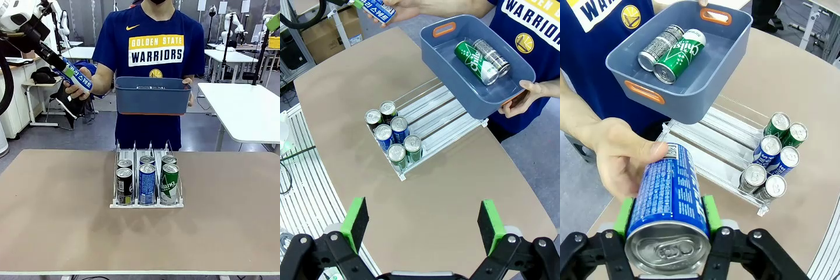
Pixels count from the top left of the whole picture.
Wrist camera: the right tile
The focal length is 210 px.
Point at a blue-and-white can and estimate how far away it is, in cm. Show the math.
Pixel: (665, 186)
Edges: (632, 208), (703, 208)
Size in the image = 703 - 632 = 71 px
True size ≈ 4.5 cm
Depth = focal length · true size / size in the image = 210 · 4.5 / 71 = 13.3 cm
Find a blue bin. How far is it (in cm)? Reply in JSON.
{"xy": [727, 56], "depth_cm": 32.4}
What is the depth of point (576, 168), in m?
1.639
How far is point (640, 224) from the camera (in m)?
0.104
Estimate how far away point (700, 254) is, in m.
0.106
